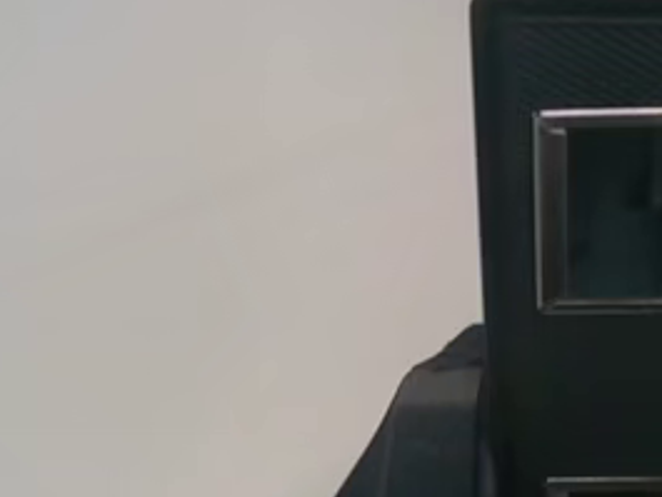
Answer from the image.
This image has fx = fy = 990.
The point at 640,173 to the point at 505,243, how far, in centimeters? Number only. 1.1
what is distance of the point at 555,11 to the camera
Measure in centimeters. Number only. 6.5
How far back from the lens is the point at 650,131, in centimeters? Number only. 6.5
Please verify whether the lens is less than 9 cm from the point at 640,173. yep
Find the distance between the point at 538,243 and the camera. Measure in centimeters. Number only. 6.9
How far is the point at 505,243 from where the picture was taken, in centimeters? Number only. 6.9
